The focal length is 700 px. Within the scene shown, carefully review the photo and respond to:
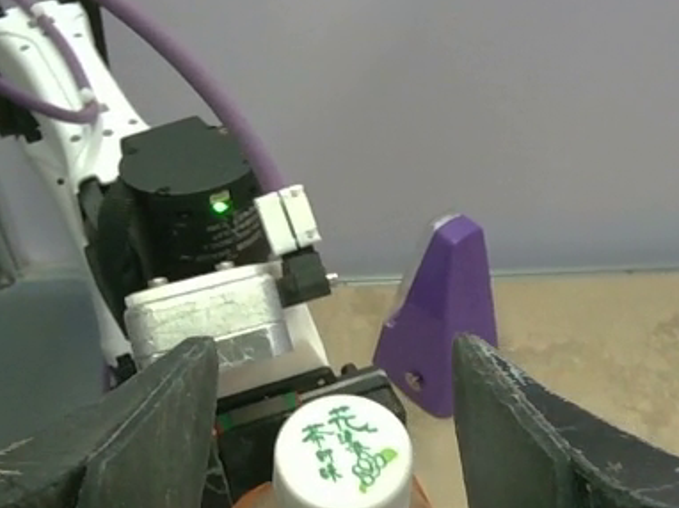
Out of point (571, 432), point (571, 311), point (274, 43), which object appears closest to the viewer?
point (571, 432)

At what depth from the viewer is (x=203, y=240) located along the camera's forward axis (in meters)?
0.265

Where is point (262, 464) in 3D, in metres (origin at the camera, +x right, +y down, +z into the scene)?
(-0.026, 0.070, 0.230)

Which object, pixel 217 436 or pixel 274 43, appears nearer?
pixel 217 436

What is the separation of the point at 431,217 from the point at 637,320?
0.879 ft

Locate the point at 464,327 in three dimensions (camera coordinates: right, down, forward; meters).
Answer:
(0.116, 0.069, 0.648)

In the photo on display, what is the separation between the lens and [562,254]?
916 mm

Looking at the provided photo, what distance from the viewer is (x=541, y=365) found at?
74.4 centimetres

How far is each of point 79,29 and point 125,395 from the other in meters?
0.398

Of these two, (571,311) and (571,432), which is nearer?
(571,432)

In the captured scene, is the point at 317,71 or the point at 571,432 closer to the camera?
the point at 571,432

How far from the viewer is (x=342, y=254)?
2.962 ft

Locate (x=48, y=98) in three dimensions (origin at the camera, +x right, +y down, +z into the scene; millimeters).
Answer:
(-170, -91, 407)

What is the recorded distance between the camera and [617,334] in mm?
781

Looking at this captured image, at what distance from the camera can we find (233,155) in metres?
0.269

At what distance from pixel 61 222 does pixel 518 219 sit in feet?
1.847

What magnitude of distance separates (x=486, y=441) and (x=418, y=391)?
599mm

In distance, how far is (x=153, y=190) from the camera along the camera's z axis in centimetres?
25.4

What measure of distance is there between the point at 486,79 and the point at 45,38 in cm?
47.2

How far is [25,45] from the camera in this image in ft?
1.407

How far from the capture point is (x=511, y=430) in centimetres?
9.7

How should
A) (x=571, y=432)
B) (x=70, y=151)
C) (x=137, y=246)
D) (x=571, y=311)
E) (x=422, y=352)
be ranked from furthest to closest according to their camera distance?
(x=571, y=311), (x=422, y=352), (x=70, y=151), (x=137, y=246), (x=571, y=432)

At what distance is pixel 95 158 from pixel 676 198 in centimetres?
73.6
